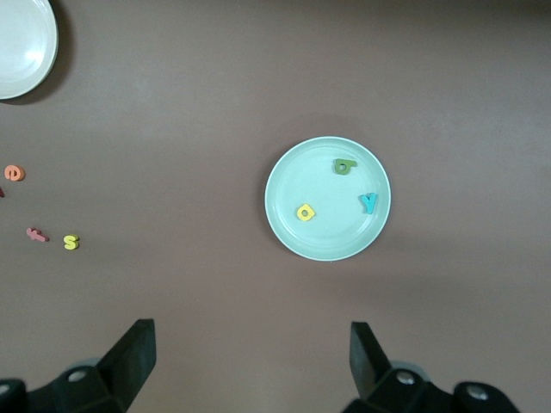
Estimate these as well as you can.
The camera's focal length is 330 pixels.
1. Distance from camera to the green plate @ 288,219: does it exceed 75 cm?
no
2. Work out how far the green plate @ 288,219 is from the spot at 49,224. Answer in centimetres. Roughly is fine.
41 cm
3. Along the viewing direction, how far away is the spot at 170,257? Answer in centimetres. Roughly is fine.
57 cm
